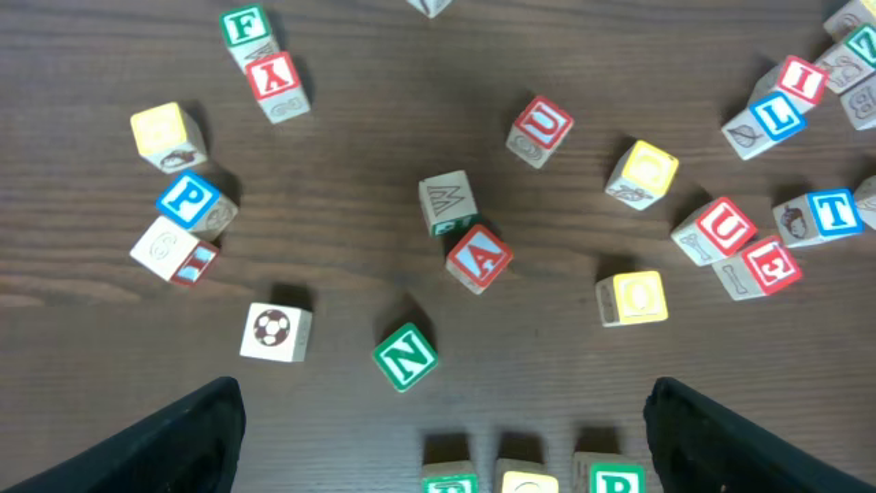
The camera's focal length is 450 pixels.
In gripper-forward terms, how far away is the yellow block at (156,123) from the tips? 8.5 inches.
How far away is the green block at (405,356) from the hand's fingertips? 6.4 inches.
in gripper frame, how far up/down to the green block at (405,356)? 3.8 inches down.
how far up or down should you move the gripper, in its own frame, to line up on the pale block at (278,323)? 3.1 inches down.
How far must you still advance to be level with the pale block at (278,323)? 5.4 inches.
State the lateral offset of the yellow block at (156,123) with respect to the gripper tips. 7.1 inches left.
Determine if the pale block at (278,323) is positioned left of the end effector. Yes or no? Yes.
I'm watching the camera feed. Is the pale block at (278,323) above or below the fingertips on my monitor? Above.
